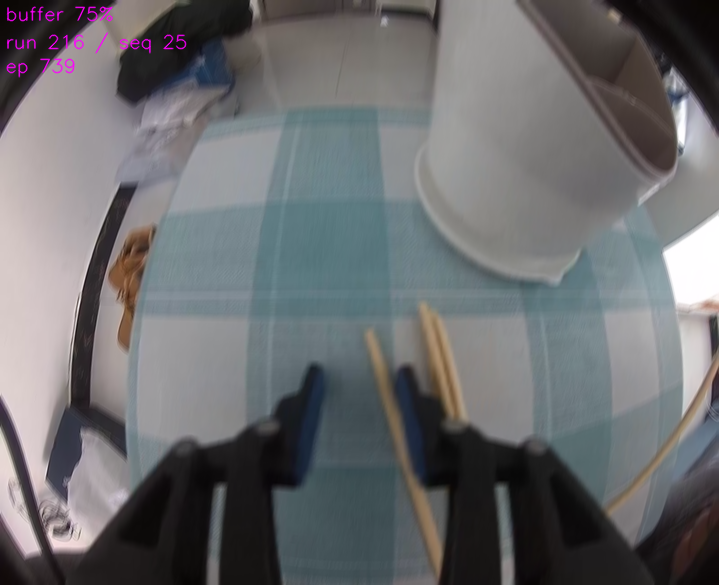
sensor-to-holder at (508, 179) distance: 7.9 centimeters
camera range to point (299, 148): 16.4 centimeters
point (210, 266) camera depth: 13.9 centimeters
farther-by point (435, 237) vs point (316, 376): 3.6 centimeters
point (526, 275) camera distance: 12.2 centimeters
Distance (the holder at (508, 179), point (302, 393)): 10.6 centimeters
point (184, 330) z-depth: 12.9 centimeters
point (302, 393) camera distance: 9.5 centimeters
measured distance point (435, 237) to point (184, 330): 14.7 centimeters
